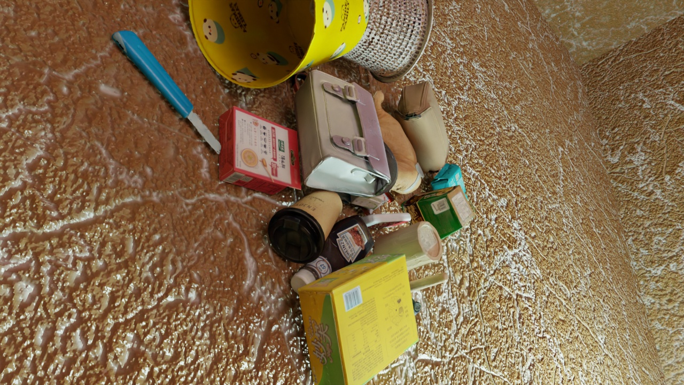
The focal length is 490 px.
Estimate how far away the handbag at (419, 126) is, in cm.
113.8
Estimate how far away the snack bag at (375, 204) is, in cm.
97.1
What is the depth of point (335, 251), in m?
0.796
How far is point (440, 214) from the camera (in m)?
1.018
